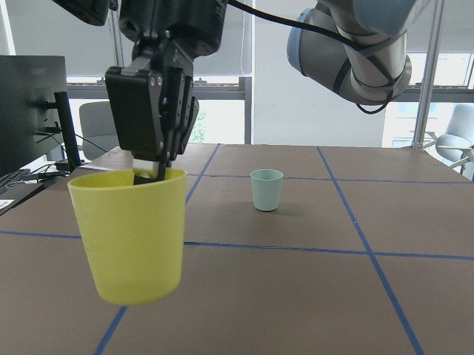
Prompt: I'd like the real length of the yellow cup seen at <134, 233>, please.
Response: 10.8 cm

Prompt: What's the grasp width for the yellow cup seen at <134, 233>?
Response: 7.6 cm

Prompt: Find the distance between the yellow cup seen at <134, 233> and the camera.
Response: 24.6 cm

